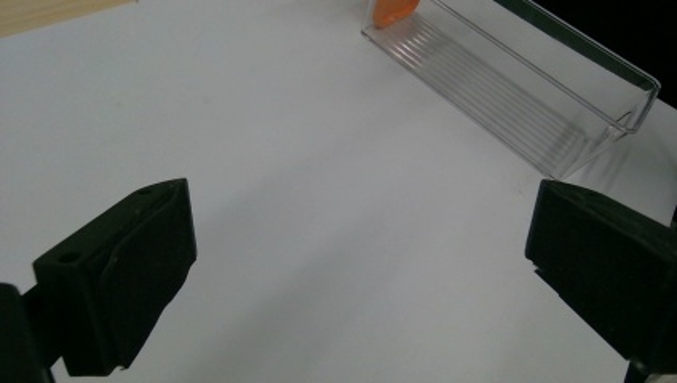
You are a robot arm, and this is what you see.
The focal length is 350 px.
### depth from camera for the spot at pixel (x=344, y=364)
20.0 cm

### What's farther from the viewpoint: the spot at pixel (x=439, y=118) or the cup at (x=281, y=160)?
Can't see any cup

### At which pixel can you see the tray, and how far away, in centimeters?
(x=519, y=88), 38.0 cm

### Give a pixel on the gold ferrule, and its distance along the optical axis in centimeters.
No gold ferrule in this image

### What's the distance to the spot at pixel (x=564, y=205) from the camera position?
7.8 cm

